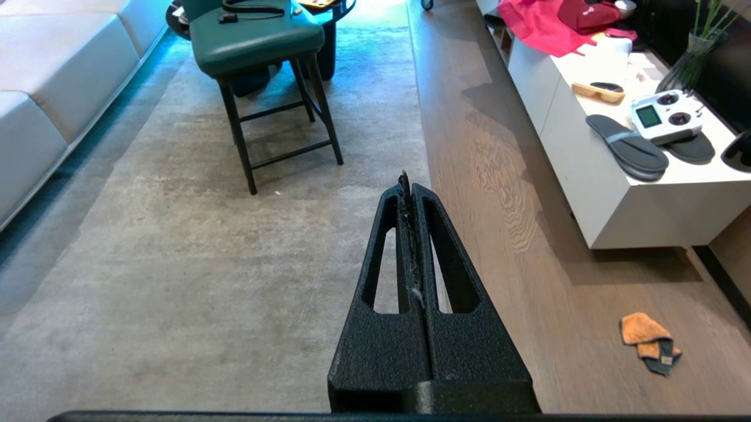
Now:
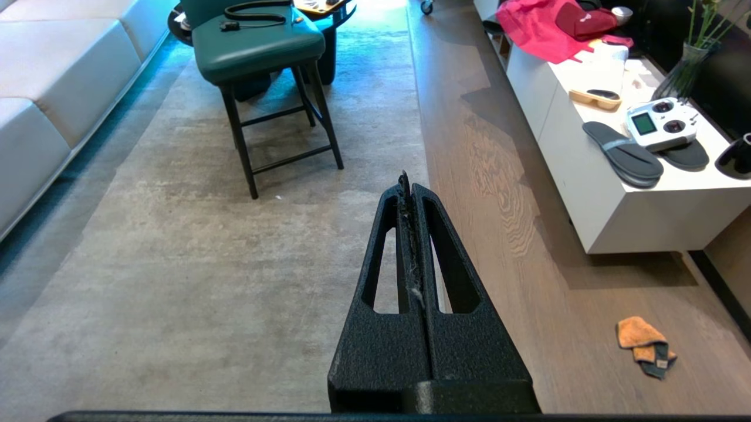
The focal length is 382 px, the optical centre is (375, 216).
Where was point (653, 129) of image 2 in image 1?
[658, 121]
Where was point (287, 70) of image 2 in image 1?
[287, 65]
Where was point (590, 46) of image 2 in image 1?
[593, 39]
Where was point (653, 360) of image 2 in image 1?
[658, 356]
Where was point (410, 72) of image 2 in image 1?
[411, 67]
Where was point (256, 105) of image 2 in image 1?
[255, 101]
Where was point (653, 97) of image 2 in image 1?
[658, 90]
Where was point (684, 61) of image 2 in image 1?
[690, 53]
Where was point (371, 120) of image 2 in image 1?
[371, 115]
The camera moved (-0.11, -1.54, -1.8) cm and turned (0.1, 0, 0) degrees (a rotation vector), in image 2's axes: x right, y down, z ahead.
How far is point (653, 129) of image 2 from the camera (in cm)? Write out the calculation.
Match in image 1: (658, 121)
Lens distortion: small
With the camera's turn undone = (658, 121) rotated by (-0.1, 0, 0) degrees = (658, 122)
Disparity in y = 122 - 129 = -7 px, too small to triangulate
Depth ≈ 110.1 cm
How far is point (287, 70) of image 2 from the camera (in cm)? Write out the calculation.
Match in image 1: (287, 65)
Lens distortion: small
With the camera's turn undone = (287, 65) rotated by (-0.1, 0, 0) degrees = (287, 66)
Disparity in y = 66 - 70 = -4 px, too small to triangulate
Depth ≈ 228.8 cm
